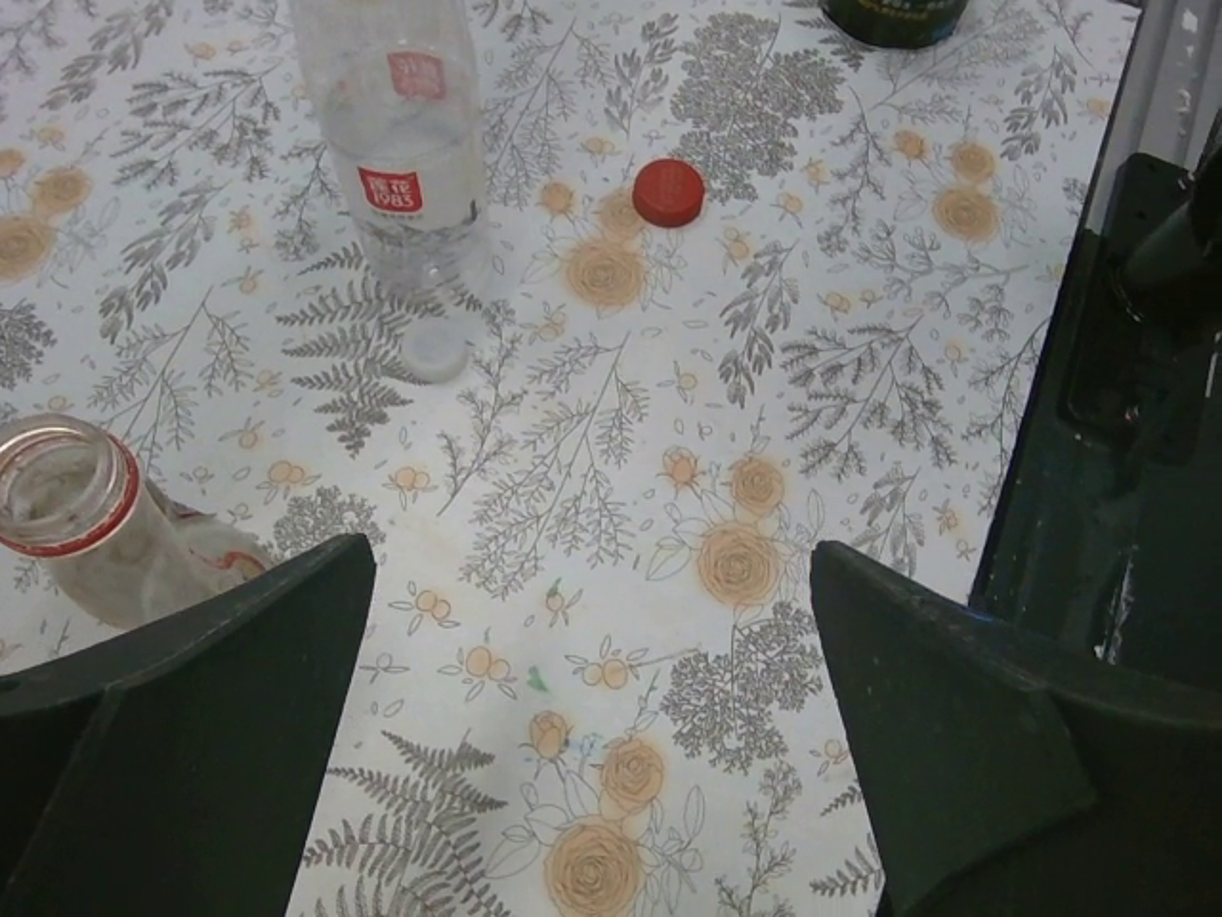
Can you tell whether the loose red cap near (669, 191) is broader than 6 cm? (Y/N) N
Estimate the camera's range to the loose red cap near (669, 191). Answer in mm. 417 mm
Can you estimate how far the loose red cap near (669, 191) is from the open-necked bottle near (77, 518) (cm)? 32.6 cm
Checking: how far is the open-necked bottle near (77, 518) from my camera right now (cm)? 20.7 cm
